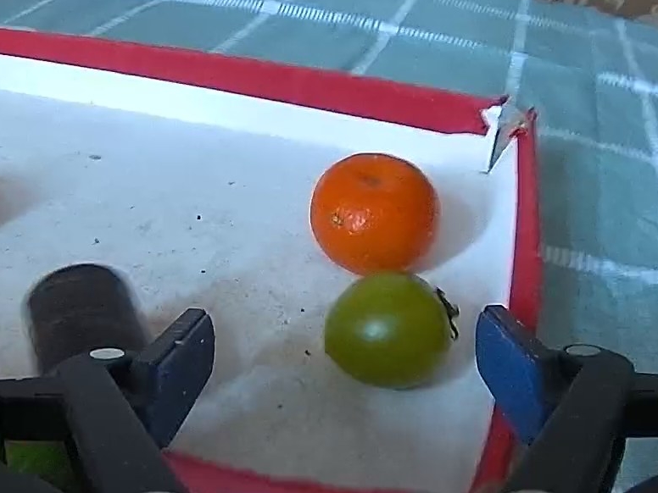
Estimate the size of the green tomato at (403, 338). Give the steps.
Physical span: about 3.3 cm
Opposite edges: (340, 296), (440, 363)
Span in the image = sqrt((440 - 340)^2 + (363 - 296)^2) = 120 px
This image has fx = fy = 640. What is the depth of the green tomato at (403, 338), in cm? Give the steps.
Distance = focal length * physical span / span in the image = 640 * 3.3 / 120 = 17.6 cm
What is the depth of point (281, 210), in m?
0.24
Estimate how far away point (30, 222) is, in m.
0.22
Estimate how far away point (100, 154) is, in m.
0.26
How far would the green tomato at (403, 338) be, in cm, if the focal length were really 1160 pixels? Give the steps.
Distance = focal length * physical span / span in the image = 1160 * 3.3 / 120 = 31.9 cm
